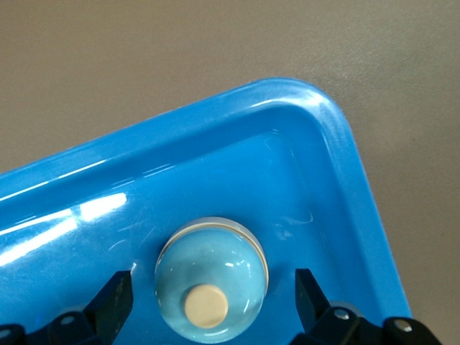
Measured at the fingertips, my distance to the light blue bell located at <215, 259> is 1.3 inches.
